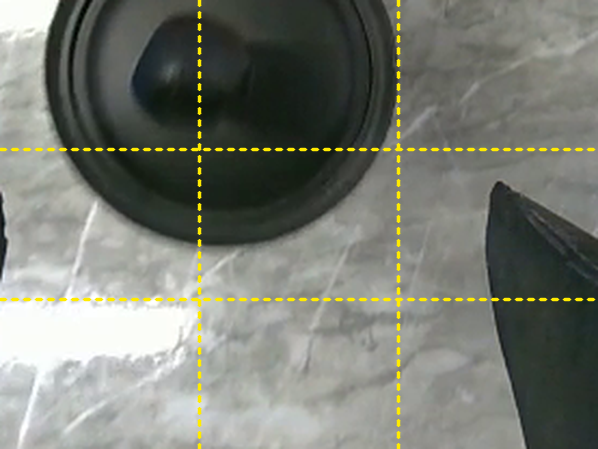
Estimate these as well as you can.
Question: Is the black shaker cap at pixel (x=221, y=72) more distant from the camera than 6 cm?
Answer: yes

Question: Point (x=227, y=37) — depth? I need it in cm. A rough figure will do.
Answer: 11

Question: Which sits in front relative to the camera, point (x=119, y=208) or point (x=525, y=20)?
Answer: point (x=119, y=208)

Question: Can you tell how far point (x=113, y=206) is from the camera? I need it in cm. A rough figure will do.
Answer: 15

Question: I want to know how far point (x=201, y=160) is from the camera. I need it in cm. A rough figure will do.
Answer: 15

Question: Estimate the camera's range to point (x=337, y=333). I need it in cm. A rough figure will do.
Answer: 26

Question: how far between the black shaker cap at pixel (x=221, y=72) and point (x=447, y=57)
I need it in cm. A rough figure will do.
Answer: 16

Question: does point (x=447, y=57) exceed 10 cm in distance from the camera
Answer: yes

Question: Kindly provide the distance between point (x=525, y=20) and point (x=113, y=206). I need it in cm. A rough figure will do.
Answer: 15

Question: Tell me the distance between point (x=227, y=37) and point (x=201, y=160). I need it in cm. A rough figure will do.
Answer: 4

